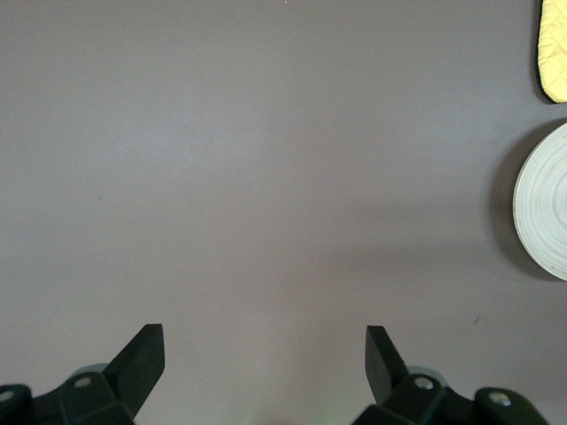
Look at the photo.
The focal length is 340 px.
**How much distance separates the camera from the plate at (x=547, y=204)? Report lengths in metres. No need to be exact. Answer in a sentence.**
In camera coordinates, the plate at (x=547, y=204) has a depth of 0.61 m.

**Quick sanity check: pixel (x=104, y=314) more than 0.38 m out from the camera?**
yes

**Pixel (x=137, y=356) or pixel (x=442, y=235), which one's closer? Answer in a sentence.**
Depth-wise, of pixel (x=442, y=235) and pixel (x=137, y=356), the nearer is pixel (x=137, y=356).

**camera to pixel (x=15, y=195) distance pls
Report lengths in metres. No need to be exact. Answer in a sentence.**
From the viewpoint of this photo, pixel (x=15, y=195) is 0.65 m away.

